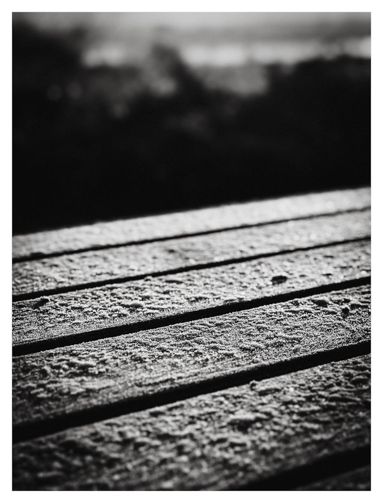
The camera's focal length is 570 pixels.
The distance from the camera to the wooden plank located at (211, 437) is 40.2 cm.
